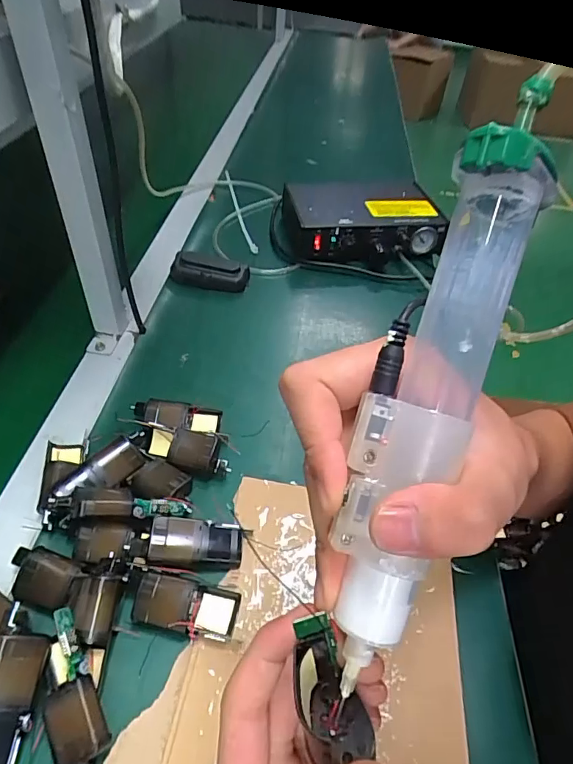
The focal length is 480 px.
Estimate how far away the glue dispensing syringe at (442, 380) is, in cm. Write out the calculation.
Edges: (555, 66), (342, 682)
Actual size ≈ 21.3 cm
Size in the image = √((555 − 342)² + (682 − 66)²) = 652 px
Depth = focal length × actual size ÷ size in the image = 480 × 21.3 ÷ 652 = 15.7 cm
